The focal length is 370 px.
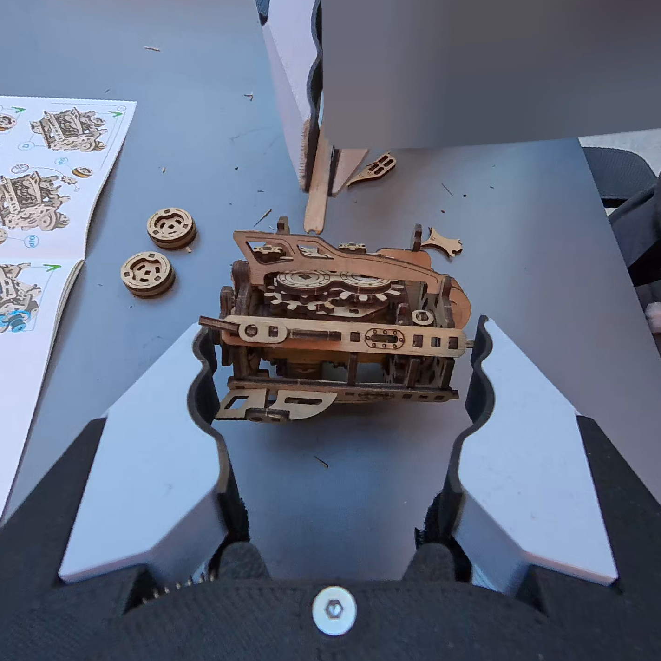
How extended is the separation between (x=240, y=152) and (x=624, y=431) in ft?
0.965

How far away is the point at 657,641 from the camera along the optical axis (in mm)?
46

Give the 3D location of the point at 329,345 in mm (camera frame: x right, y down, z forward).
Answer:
(0, 6, 125)

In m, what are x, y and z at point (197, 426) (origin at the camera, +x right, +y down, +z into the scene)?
(-0.030, 0.022, 0.085)

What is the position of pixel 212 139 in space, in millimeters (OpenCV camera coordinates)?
(-84, -137, 283)

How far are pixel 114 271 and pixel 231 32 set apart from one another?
0.884 feet

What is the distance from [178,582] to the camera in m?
0.065

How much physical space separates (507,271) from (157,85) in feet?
0.991

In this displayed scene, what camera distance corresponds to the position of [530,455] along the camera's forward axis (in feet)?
0.241

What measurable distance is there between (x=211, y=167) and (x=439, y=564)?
0.908 feet

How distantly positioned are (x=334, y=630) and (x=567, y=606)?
0.110ft

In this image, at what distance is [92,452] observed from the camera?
0.079m

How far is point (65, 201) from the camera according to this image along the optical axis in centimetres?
24.1

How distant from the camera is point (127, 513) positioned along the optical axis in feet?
0.218

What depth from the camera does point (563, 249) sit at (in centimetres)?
24.2

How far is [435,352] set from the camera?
12.5cm

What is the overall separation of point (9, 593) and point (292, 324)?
0.281 ft

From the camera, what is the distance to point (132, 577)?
57mm
